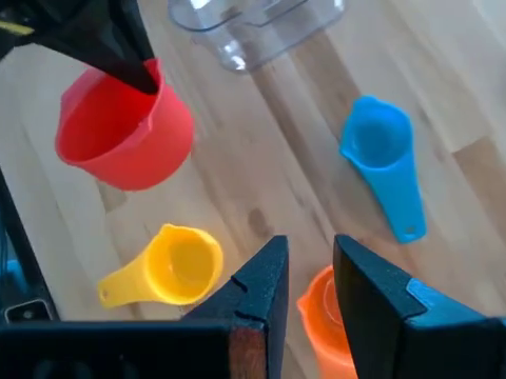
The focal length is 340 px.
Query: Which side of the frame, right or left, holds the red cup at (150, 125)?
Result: Left
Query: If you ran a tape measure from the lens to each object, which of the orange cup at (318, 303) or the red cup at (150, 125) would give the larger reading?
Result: The orange cup
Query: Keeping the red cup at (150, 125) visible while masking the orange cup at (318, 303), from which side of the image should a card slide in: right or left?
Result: Right
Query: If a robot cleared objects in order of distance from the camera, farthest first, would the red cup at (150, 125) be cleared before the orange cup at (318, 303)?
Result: No
